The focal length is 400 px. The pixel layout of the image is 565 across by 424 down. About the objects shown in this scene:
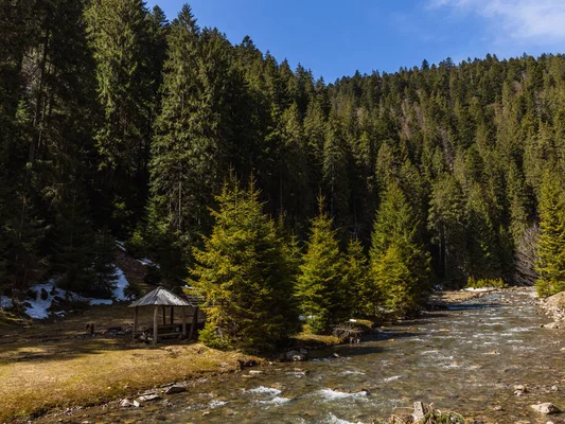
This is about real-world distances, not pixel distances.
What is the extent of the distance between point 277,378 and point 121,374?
22.4 feet

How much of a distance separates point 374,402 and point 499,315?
1265 inches

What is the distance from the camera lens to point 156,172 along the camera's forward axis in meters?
42.1

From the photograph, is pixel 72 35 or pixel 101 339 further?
pixel 72 35

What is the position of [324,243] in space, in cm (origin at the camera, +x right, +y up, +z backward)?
(340, -251, -3232)

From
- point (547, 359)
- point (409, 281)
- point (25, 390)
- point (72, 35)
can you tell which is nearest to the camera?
point (25, 390)

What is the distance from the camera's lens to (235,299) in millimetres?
23074

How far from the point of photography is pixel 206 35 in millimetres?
49050

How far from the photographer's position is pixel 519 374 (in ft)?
58.8

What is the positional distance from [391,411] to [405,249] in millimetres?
38226

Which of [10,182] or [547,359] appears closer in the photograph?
[547,359]

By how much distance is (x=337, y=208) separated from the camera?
253ft

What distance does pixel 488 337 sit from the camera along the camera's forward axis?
28.1m

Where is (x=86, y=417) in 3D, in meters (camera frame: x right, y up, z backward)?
(-6.55, -6.85, -13.42)

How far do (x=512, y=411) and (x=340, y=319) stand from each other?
60.3 ft

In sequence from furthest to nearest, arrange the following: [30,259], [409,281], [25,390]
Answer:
[409,281] → [30,259] → [25,390]

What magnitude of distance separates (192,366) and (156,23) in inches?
2643

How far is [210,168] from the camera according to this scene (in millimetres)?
41333

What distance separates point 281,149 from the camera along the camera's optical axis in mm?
59407

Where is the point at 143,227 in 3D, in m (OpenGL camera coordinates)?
(-15.53, -1.72, -44.95)

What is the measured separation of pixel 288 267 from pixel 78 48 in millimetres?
27774

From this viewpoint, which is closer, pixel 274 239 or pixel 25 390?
pixel 25 390

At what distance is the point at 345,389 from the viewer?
16.7 metres
